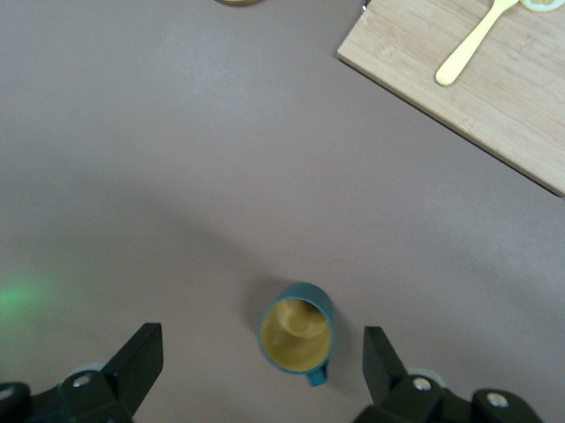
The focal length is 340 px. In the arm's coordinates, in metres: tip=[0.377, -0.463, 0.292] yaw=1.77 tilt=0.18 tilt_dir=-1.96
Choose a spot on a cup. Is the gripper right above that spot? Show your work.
Cup: pixel (295, 330)
Spot straight below the gripper: (310, 263)
Gap right in the picture ≈ -0.023 m
Gap up in the picture ≈ -0.089 m
Picture right, in the arm's axes = (cos(yaw), sin(yaw)) = (cos(1.77), sin(1.77)) = (-0.198, 0.980)
Picture up, in the arm's axes = (-sin(yaw), cos(yaw)) = (-0.980, -0.198)
Move = gap right * picture right + gap up * picture up = -0.023 * (-0.198, 0.980) + (-0.089) * (-0.980, -0.198) = (0.092, -0.005) m
Goal = tip + move = (0.377, -0.463) + (0.092, -0.005) = (0.469, -0.468) m
Distance to move = sqrt(0.092^2 + (-0.005)^2) = 0.092 m
Lined up (within 0.02 m)? 0.092 >= 0.02, so no
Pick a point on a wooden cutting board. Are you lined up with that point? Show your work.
Wooden cutting board: pixel (505, 103)
Spot straight below the gripper: (310, 263)
Gap right in the picture ≈ 0.238 m
Gap up in the picture ≈ 0.192 m
Picture right, in the arm's axes = (cos(yaw), sin(yaw)) = (cos(1.77), sin(1.77)) = (-0.198, 0.980)
Picture up, in the arm's axes = (-sin(yaw), cos(yaw)) = (-0.980, -0.198)
Move = gap right * picture right + gap up * picture up = 0.238 * (-0.198, 0.980) + 0.192 * (-0.980, -0.198) = (-0.235, 0.195) m
Goal = tip + move = (0.377, -0.463) + (-0.235, 0.195) = (0.142, -0.268) m
Distance to move = sqrt((-0.235)^2 + 0.195^2) = 0.305 m
Lined up (within 0.02 m)? 0.305 >= 0.02, so no
